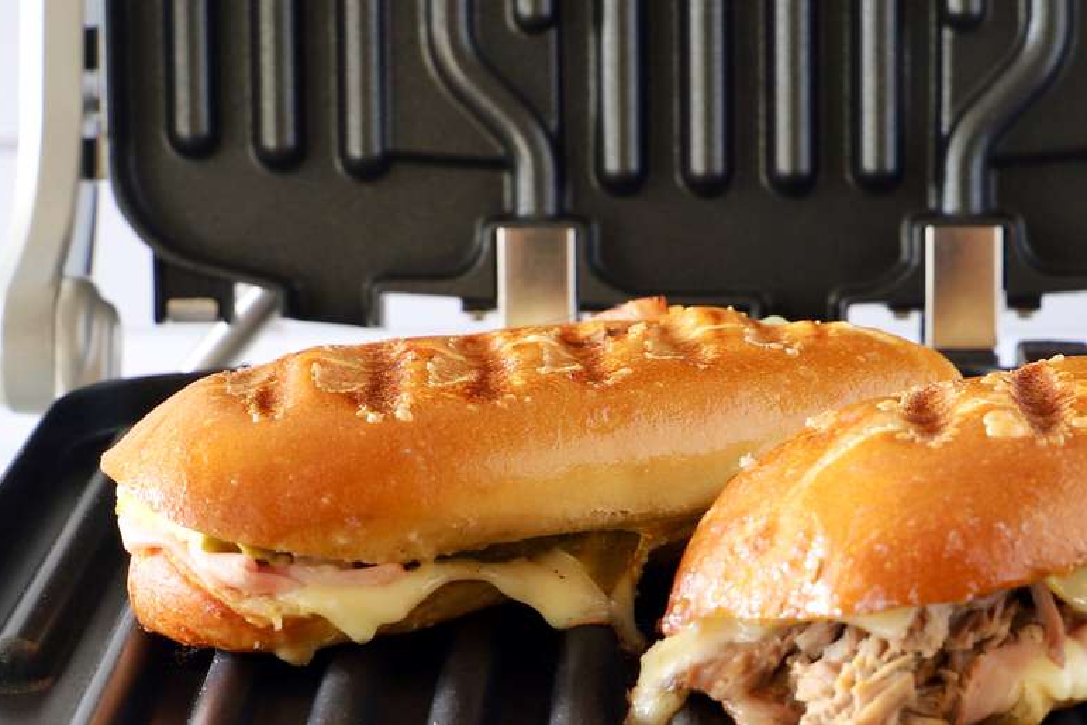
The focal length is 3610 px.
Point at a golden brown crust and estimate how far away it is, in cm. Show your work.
Pixel: (494, 430)
Edges: (121, 480), (951, 366)
Size in pixels = √((951 - 121)² + (480 - 366)²) = 838 px
Actual size ≈ 16.6 cm
Distance = focal length × actual size / size in pixels = 3610 × 16.6 / 838 = 71.5 cm
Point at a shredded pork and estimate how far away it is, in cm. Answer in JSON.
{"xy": [1046, 645], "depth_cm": 66.7}
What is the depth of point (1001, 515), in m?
0.657
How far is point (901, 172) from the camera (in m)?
0.913
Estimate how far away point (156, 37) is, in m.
0.894
